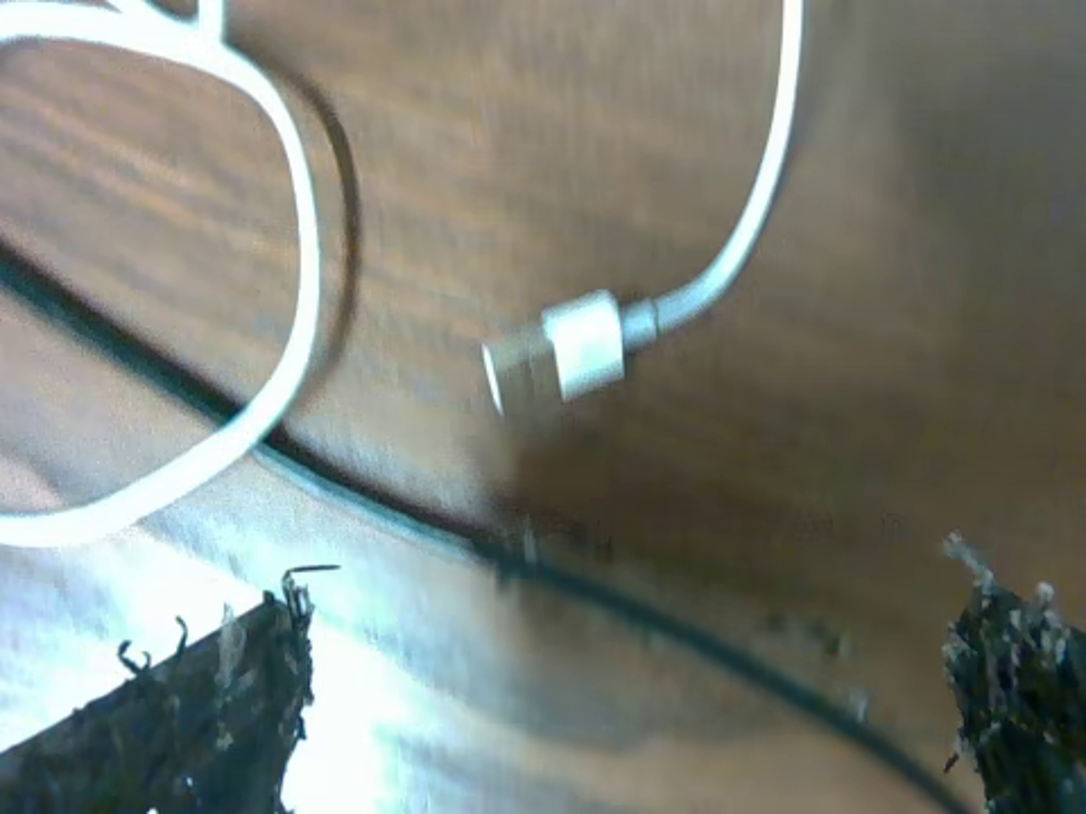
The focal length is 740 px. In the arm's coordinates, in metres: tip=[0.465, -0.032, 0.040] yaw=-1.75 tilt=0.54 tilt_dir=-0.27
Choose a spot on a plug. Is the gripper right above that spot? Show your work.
Plug: at (557, 360)
Going straight down, the gripper lands at: (594, 608)
Gap right in the image: about -0.008 m
Gap up in the image: about 0.048 m
Image right, in the arm's axes = (cos(yaw), sin(yaw)) = (cos(-1.75), sin(-1.75)) = (-0.178, -0.984)
Image up, in the arm's axes = (-sin(yaw), cos(yaw)) = (0.984, -0.178)
Move = gap right * image right + gap up * image up = -0.008 * (-0.178, -0.984) + 0.048 * (0.984, -0.178) = (0.049, -0.001) m
New position = tip + move = (0.465, -0.032) + (0.049, -0.001) = (0.514, -0.033) m
Distance to move = sqrt(0.049^2 + (-0.001)^2) = 0.049 m
Lined up (within 0.02 m)? 0.049 >= 0.02, so no
